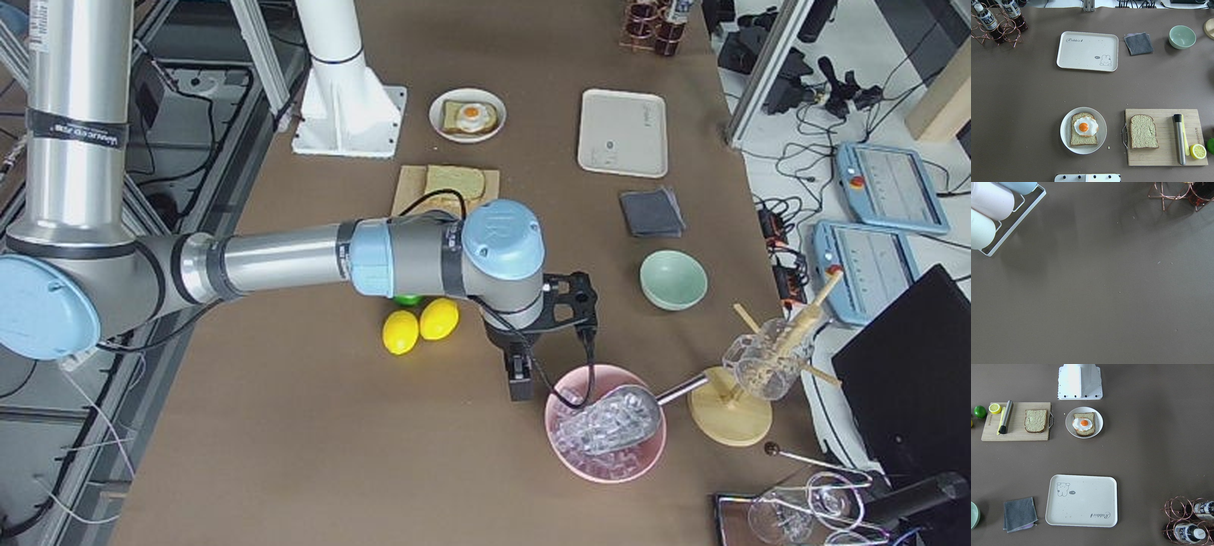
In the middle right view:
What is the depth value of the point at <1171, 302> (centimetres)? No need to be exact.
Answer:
43 centimetres.
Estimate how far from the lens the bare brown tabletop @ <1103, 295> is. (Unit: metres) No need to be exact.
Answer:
0.43 metres.
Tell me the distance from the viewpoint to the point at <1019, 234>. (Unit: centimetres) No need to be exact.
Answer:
46 centimetres.
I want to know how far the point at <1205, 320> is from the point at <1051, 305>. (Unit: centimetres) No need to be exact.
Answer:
38 centimetres.
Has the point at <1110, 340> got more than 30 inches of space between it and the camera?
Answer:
No.
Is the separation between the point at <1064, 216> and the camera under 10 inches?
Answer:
No.
